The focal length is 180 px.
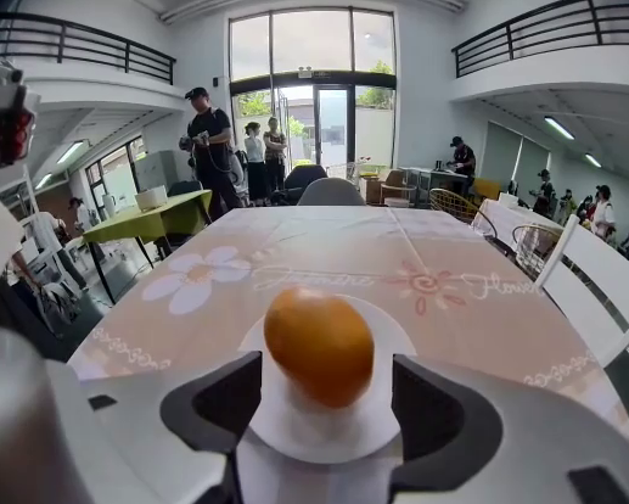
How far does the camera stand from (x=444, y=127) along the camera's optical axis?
300.1 cm

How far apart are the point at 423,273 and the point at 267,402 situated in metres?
0.253

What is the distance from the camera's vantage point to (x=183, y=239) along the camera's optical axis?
52.87 inches

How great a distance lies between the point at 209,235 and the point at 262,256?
0.197 meters

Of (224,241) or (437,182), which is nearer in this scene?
(224,241)

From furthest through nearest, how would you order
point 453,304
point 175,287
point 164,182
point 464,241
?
point 164,182
point 464,241
point 175,287
point 453,304

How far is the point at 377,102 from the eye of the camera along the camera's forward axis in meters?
3.221

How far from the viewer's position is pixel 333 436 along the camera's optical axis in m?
0.084

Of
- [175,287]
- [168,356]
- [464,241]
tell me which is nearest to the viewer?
[168,356]

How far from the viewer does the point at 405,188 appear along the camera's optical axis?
298.8cm

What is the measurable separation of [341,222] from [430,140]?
4327 mm

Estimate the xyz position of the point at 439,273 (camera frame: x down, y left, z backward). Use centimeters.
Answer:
(3.0, -18.9, -24.1)

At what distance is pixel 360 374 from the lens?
0.085 meters

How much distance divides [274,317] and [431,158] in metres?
4.639

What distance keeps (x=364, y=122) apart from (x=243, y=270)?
440.2 centimetres

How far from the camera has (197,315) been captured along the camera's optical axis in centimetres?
19.5

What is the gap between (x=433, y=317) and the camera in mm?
173

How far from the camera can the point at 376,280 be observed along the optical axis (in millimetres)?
237

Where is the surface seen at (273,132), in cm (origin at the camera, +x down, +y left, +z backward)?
(-228.5, 80.5, -318.3)

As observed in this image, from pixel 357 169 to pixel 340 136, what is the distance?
862 mm

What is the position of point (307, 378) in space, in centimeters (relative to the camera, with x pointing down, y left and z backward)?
(7.6, 0.5, -9.7)

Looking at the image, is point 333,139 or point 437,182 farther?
point 333,139

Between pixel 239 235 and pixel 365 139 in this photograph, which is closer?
pixel 239 235
